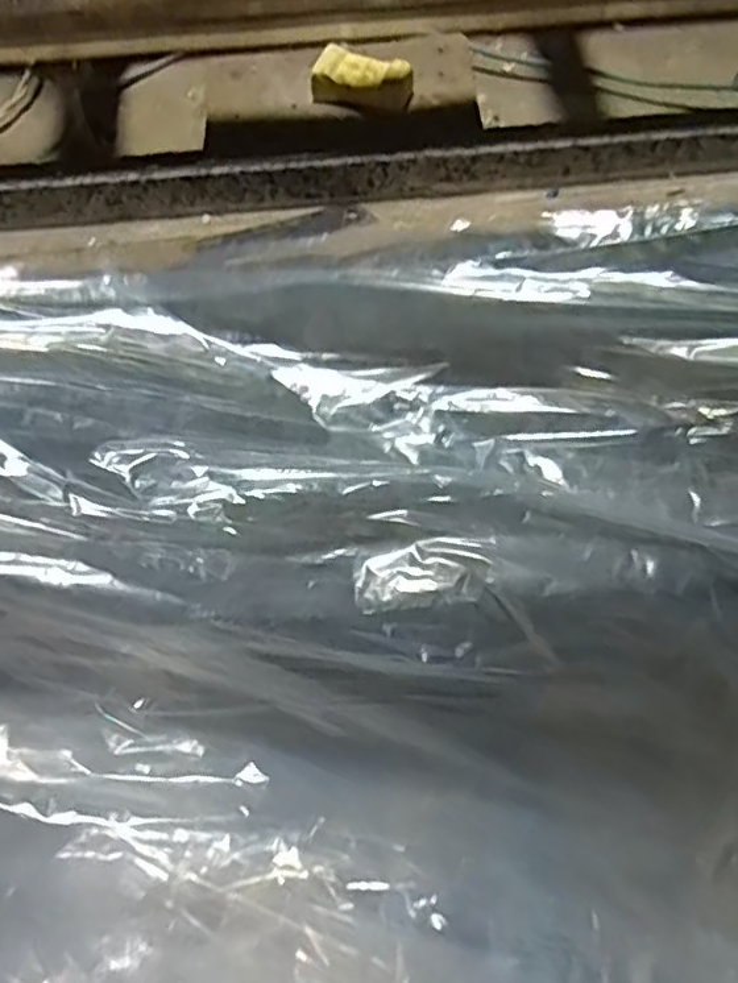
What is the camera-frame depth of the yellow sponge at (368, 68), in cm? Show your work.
Opposite edges: (317, 58), (405, 78)
Actual size parallel to the image plane ≈ 4.8 cm
Apparent size = √((405 - 317)² + (78 - 58)²) = 90 px
Focal length ≈ 750 px
Depth = focal length × actual size / apparent size = 750 × 4.8 / 90 = 40.0 cm
